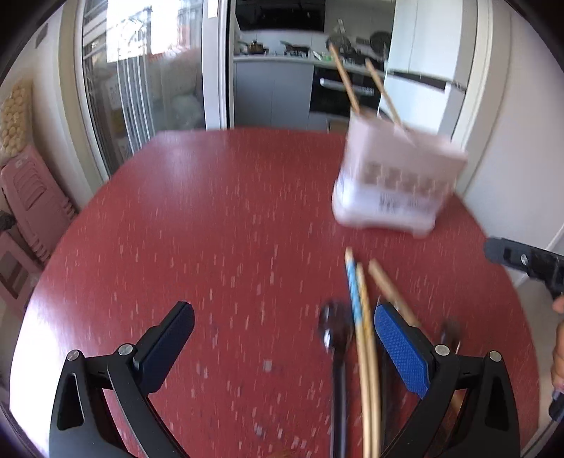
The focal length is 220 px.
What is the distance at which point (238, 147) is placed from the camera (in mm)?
418

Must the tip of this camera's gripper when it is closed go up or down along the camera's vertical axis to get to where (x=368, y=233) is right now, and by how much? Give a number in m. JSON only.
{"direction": "up", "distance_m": 0.044}

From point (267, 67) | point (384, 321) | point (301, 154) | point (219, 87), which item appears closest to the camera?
point (384, 321)

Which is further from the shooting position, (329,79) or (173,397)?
(329,79)

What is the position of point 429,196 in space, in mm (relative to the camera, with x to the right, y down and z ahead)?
(184, -56, 228)

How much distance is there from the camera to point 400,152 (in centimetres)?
19.1

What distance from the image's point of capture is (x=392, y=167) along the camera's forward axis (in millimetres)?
208

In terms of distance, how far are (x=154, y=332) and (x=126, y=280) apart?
0.170 meters

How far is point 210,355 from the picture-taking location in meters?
0.156

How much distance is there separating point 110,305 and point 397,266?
328 mm

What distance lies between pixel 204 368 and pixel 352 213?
0.240 metres

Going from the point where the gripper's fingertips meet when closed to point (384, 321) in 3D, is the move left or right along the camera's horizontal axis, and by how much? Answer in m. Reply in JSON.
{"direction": "right", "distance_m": 0.051}

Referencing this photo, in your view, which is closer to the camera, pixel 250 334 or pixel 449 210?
pixel 250 334

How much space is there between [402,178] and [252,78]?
1.885 m

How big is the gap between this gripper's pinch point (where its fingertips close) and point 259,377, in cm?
7.8

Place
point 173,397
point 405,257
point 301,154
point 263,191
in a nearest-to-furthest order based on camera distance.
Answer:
point 173,397, point 405,257, point 263,191, point 301,154

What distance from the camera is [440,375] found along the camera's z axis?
0.049 m

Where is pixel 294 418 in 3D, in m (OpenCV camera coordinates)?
(0.008, 0.135, 0.125)

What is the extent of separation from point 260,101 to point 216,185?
5.768 ft

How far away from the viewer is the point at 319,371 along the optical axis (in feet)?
0.502

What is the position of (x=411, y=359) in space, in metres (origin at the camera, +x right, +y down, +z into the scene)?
(0.050, 0.047, 0.066)

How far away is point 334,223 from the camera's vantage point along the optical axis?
0.272 metres

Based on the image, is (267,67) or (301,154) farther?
(267,67)

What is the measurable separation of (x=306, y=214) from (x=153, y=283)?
203mm

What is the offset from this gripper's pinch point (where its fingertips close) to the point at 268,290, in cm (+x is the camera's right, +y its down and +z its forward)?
(-1.5, 1.2, 7.3)

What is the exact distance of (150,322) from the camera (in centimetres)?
16.6

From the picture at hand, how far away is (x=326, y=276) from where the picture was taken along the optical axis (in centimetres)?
21.8
